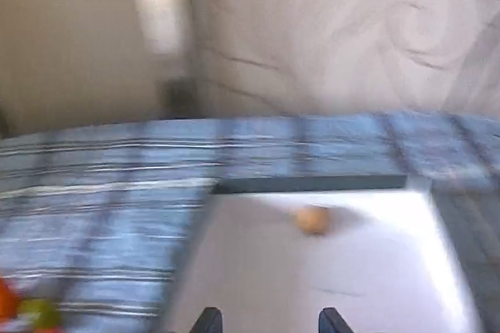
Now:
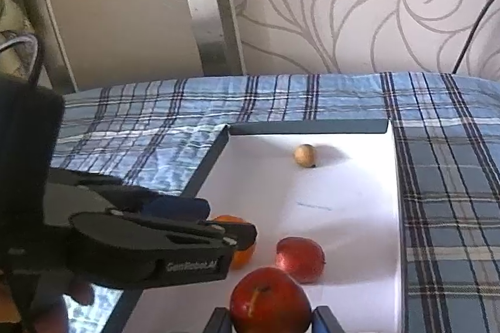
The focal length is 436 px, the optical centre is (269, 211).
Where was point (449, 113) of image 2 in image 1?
[464, 161]
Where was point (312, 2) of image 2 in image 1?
[291, 33]
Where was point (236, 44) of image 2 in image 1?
[201, 82]
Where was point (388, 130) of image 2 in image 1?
[412, 185]
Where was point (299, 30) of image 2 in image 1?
[274, 65]
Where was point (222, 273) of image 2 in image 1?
out of view
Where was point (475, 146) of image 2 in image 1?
out of view
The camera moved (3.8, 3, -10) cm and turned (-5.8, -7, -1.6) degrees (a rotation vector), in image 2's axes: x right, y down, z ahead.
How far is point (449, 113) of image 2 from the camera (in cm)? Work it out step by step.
In image 1: (464, 161)
Lens distortion: too large to triangulate
Depth ≈ 48.1 cm
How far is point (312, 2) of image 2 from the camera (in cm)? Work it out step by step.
In image 1: (291, 33)
Lens distortion: too large to triangulate
Depth ≈ 66.0 cm
